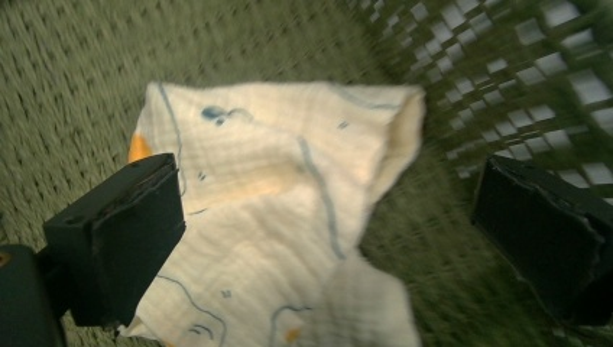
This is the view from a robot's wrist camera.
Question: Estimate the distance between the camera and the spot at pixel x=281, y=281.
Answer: About 17.2 centimetres

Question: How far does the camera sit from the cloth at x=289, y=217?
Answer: About 17.6 centimetres

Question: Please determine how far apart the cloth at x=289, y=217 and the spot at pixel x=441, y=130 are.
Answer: About 9.7 centimetres

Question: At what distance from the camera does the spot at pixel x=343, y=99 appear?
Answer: About 18.8 centimetres

